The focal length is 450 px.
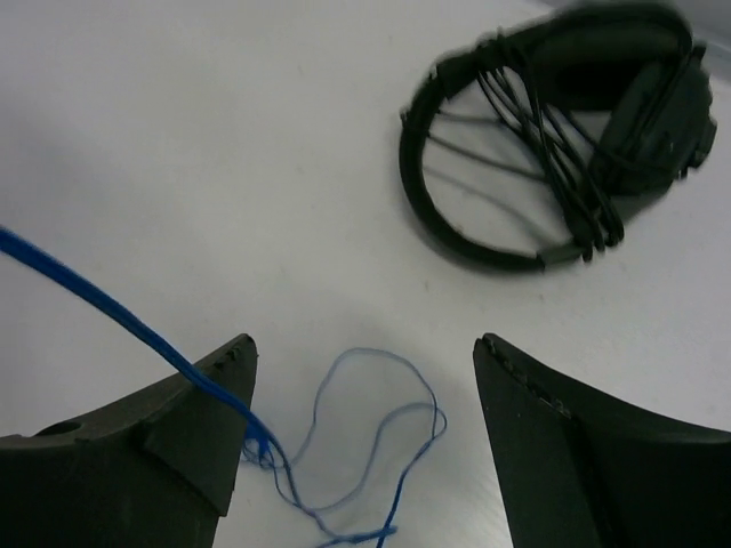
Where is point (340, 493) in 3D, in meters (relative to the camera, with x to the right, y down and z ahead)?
(-0.018, 0.127, 0.261)

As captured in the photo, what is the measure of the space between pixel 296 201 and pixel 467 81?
148 millimetres

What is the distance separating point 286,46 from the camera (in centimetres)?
38.9

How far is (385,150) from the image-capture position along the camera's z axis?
338 mm

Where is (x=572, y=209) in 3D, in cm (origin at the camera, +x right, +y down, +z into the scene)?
(11.5, -3.8, 25.4)

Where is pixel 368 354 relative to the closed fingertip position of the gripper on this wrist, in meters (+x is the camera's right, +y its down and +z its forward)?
(0.000, 0.026, 0.139)

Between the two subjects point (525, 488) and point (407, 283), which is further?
point (407, 283)

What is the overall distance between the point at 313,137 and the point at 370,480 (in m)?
0.249

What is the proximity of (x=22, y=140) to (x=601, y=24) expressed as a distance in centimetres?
46.1

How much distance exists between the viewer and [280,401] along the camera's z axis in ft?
0.933

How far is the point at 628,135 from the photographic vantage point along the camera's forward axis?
0.234 meters

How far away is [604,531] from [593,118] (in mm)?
294

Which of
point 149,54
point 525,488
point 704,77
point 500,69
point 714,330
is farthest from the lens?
point 149,54

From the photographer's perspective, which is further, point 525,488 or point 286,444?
point 286,444

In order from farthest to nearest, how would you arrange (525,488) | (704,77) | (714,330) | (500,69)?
(500,69), (714,330), (704,77), (525,488)

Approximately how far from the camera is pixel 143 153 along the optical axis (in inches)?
14.56

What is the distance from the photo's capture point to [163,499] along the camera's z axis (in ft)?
0.268

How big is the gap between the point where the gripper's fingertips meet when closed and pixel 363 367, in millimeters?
140

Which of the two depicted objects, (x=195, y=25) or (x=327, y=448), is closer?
(x=327, y=448)

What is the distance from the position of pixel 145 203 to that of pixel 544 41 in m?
0.306

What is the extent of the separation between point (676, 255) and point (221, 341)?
302 mm

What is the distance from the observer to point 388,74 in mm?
363

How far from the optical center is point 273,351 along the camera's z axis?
0.296 m

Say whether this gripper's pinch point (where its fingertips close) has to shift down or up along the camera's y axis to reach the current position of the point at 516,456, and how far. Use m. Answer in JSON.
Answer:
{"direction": "down", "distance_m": 0.020}

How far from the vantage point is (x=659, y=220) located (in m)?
0.291

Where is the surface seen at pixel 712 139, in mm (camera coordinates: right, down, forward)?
(193, -78, 251)

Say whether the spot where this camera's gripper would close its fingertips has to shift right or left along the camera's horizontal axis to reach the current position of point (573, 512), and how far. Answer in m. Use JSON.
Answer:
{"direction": "right", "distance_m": 0.038}
